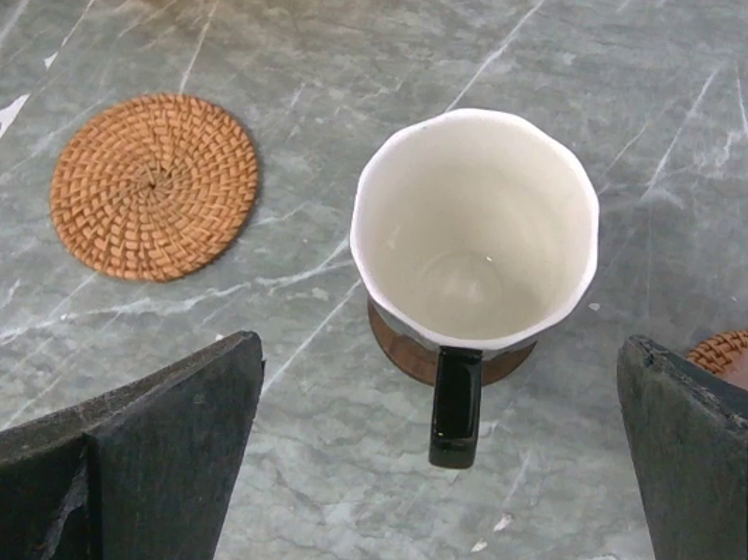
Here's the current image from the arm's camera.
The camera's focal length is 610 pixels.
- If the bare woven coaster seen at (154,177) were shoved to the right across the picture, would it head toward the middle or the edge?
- the middle
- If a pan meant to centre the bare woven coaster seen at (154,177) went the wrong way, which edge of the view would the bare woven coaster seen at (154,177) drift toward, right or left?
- left
